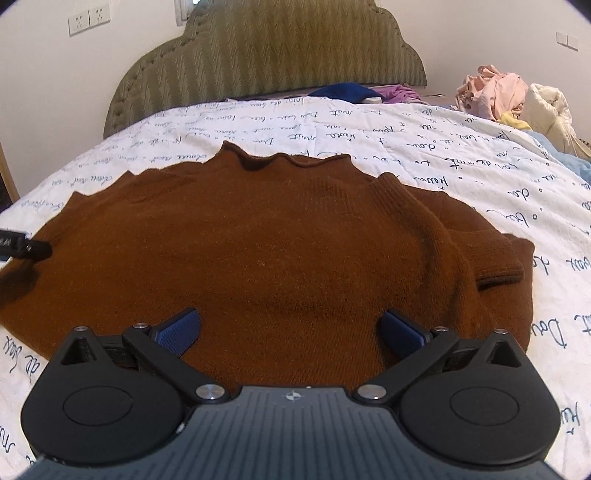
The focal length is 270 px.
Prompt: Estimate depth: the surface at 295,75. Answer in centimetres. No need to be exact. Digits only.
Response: 117

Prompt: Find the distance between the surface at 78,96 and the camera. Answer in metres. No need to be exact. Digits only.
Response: 0.70

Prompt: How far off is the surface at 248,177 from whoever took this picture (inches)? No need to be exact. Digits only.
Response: 12

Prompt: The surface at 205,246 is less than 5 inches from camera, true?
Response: No

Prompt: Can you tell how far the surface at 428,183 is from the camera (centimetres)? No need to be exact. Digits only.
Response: 27

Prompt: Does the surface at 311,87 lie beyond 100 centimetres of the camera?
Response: Yes

